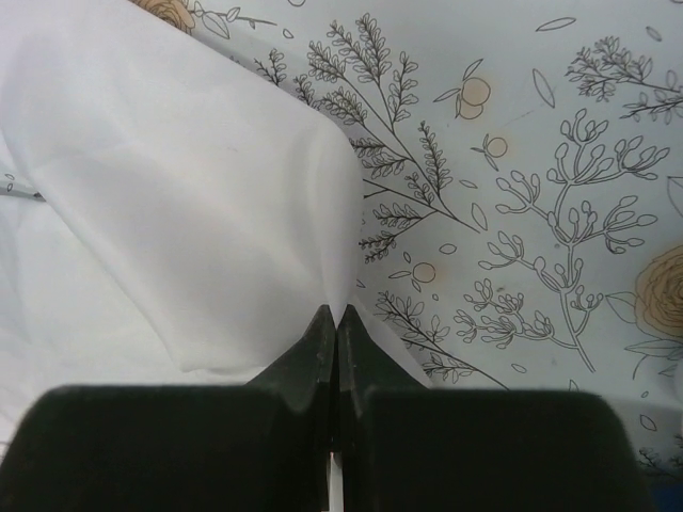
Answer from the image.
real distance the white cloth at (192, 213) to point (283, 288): 0.045 m
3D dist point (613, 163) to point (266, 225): 0.122 m
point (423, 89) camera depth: 0.145 m
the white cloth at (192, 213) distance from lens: 0.159 m
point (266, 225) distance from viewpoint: 0.154 m
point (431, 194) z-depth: 0.158 m
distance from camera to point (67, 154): 0.169 m
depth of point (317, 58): 0.148 m
